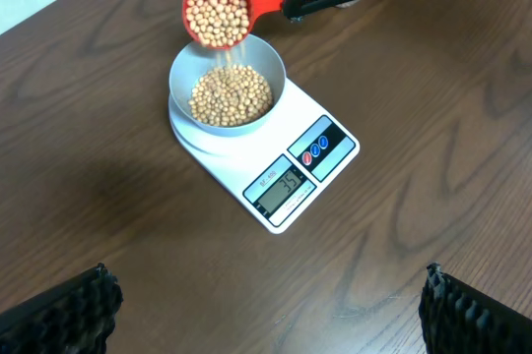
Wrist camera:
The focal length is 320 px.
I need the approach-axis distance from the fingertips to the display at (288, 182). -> 253 mm
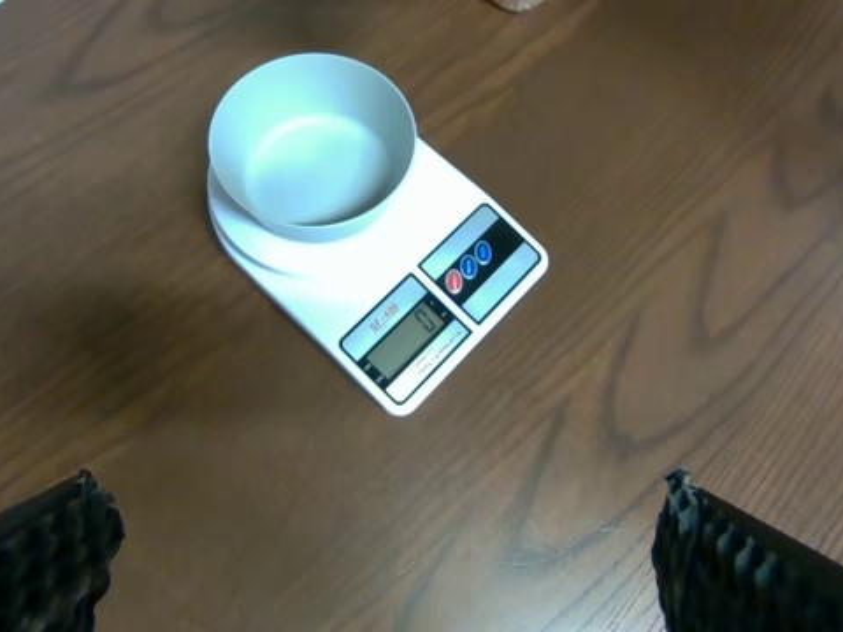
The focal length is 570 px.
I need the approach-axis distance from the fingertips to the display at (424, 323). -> 254 mm
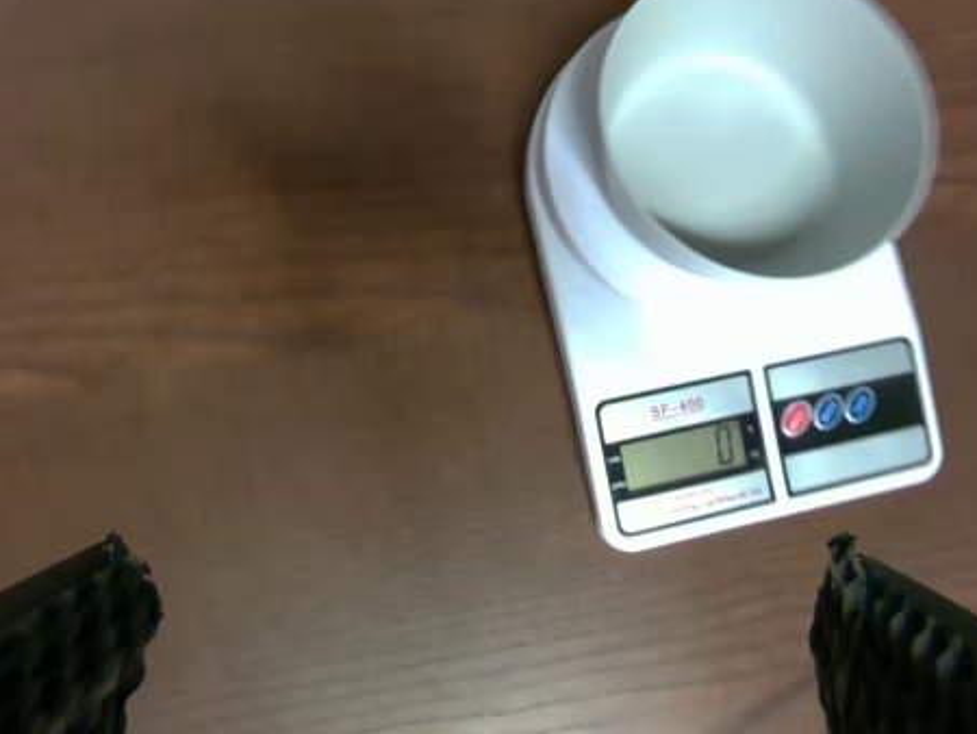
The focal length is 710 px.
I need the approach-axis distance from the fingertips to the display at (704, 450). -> 169 mm
